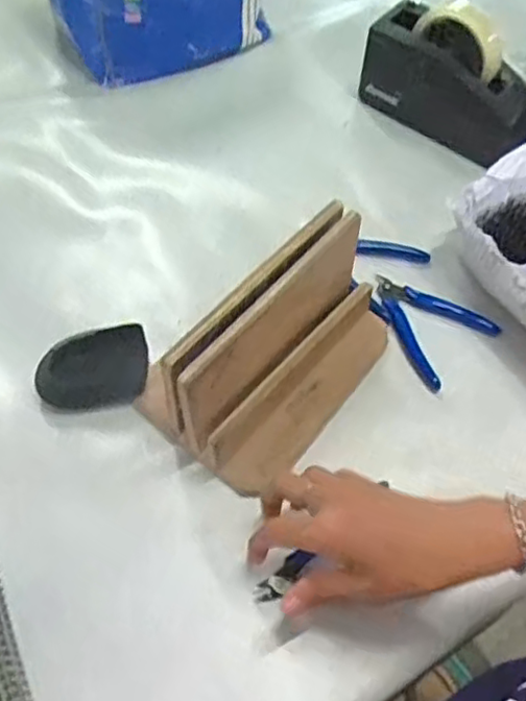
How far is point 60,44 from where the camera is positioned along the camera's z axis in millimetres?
783

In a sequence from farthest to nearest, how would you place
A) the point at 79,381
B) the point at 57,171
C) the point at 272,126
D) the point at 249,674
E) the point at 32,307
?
1. the point at 272,126
2. the point at 57,171
3. the point at 32,307
4. the point at 79,381
5. the point at 249,674

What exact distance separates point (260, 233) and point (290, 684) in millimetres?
401

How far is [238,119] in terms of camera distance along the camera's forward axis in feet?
2.502

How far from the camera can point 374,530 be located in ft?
1.352

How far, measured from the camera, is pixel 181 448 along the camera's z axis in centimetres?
55.2

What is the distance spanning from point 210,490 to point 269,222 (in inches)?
11.22

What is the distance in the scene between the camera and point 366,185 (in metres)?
0.710

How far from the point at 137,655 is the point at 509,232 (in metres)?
0.461

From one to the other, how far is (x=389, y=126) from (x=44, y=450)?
0.482 m

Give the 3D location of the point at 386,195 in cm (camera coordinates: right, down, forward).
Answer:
(12.7, -15.9, 70.3)

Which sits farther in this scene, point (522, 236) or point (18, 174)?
point (18, 174)

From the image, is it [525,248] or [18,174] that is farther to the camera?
[18,174]

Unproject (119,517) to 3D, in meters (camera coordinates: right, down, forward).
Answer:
(-0.108, 0.127, 0.533)

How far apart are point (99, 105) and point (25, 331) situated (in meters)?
0.270

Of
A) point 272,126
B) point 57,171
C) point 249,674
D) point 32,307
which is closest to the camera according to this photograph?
point 249,674

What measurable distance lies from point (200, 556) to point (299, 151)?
44.0 cm

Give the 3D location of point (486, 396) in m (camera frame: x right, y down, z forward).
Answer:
(0.189, 0.039, 0.578)

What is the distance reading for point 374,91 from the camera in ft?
2.390

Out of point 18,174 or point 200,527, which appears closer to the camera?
point 200,527

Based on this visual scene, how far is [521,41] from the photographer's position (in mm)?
795

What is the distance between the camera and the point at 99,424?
0.560 metres

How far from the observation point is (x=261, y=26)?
0.779 m
